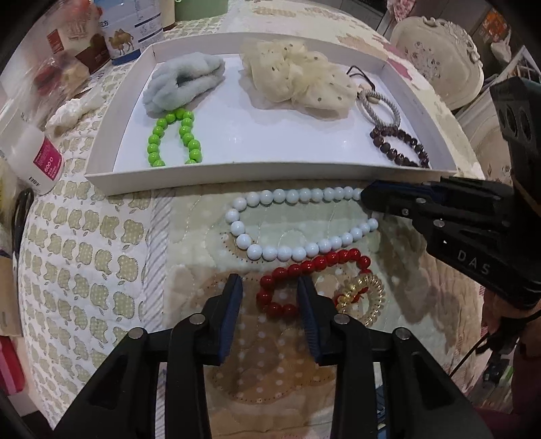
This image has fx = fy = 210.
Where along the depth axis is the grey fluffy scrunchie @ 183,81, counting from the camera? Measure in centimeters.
13.6cm.
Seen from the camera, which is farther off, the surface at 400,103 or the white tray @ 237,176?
The surface at 400,103.
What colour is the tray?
White
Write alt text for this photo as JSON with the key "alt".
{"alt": "Black gripper above beaded strands on a tablecloth, beside a white tray of hair accessories"}
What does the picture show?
A black gripper reaches over a patterned tablecloth with beaded strands on it, in front of a white tray holding scrunchies and more beaded pieces.
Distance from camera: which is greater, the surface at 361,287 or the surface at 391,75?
The surface at 391,75.
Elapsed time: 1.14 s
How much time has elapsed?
1.14 s
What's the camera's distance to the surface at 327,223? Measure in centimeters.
14.6cm.
